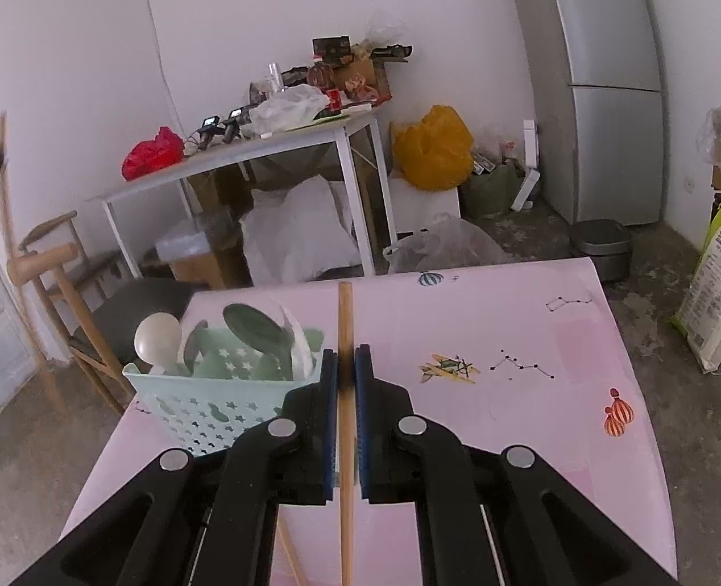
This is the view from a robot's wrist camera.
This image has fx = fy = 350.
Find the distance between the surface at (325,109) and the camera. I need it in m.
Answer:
Close to 0.996 metres.
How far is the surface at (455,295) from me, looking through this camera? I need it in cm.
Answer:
I'd estimate 50.0 centimetres.
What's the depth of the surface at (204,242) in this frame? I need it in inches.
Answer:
Depth: 53.5 inches.
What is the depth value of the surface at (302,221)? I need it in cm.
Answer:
Maybe 156.5 centimetres.
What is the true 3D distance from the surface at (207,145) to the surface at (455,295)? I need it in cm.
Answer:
Close to 147.4 centimetres.
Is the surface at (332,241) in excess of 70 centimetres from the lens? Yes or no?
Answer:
yes
